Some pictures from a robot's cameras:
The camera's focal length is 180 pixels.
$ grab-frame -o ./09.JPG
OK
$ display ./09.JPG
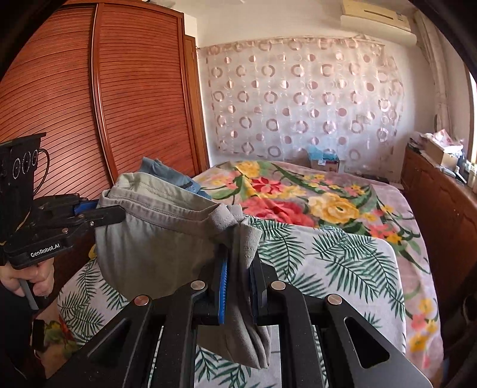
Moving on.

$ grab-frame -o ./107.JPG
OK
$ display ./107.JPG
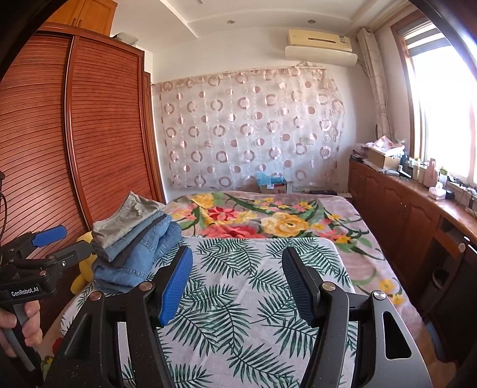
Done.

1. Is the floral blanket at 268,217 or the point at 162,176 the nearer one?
the floral blanket at 268,217
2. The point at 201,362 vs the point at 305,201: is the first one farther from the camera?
no
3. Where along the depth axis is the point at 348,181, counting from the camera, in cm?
about 191.2 centimeters
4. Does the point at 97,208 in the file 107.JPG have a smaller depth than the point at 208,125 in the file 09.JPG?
yes
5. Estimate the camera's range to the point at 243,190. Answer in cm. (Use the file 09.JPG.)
about 104.3 centimeters
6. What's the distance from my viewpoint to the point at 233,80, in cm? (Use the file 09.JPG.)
about 173.5 centimeters
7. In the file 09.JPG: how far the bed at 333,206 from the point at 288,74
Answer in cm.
about 146.4 centimeters
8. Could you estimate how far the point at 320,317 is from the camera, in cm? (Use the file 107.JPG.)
about 6.2 centimeters
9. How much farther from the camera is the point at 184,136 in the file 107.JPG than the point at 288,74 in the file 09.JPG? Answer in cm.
62.7 centimeters
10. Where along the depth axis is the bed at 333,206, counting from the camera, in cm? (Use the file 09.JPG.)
about 87.0 centimeters
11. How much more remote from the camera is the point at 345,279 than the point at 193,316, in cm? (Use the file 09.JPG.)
about 17.9 centimeters
